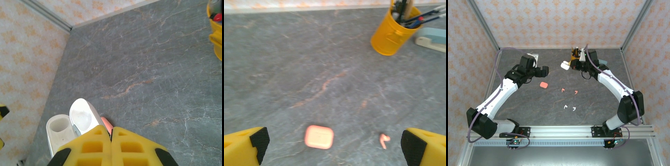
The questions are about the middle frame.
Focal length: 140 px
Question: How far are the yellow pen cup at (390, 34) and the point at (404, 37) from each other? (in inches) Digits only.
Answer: 1.4

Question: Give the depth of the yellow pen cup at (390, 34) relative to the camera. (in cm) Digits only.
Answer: 35.4

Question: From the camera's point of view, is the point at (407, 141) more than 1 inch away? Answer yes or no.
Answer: Yes

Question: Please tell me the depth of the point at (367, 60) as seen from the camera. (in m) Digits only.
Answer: 0.411

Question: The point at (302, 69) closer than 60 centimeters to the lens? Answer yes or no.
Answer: Yes

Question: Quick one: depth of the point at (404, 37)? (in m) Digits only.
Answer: 0.347

